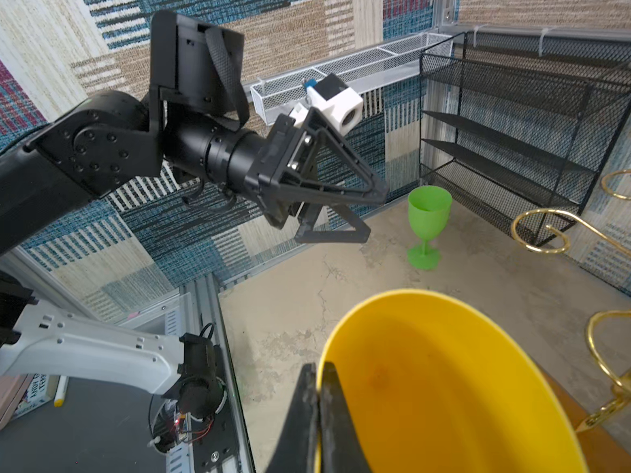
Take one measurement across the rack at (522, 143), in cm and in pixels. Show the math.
Physical size: about 42.5 cm
Opposite edges: (421, 127), (615, 140)
Size in pixels = sqrt((615 - 421)^2 + (140 - 127)^2) = 194 px
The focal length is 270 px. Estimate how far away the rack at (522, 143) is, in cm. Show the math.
Depth = focal length * physical size / size in pixels = 270 * 42.5 / 194 = 59.1 cm
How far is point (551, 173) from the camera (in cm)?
55.5
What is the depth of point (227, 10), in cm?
48.8
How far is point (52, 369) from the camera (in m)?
0.305
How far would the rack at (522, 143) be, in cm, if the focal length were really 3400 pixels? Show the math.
Depth = focal length * physical size / size in pixels = 3400 * 42.5 / 194 = 744.8 cm
